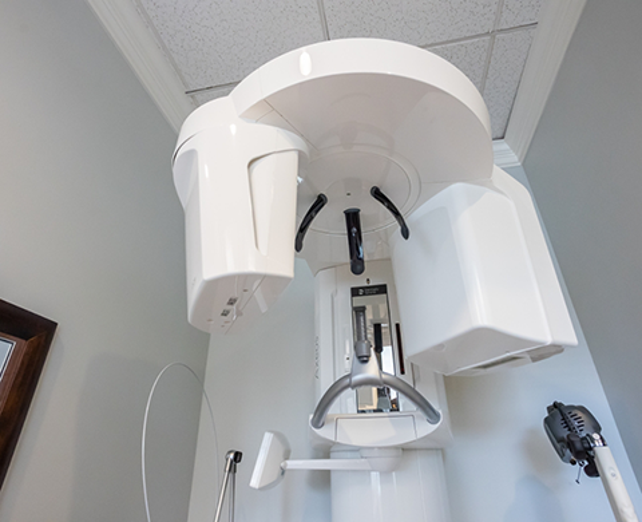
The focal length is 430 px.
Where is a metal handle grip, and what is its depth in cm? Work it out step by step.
Position in the image: (375, 383)
Edges: (321, 398), (438, 410)
Size in pixels = sqrt((438 - 321)^2 + (410 - 398)^2) = 118 px
Actual size ≈ 35.0 cm
Depth = focal length * actual size / size in pixels = 430 * 35.0 / 118 = 127.5 cm
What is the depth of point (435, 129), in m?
1.080
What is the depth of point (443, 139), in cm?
111.0
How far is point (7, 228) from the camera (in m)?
1.198
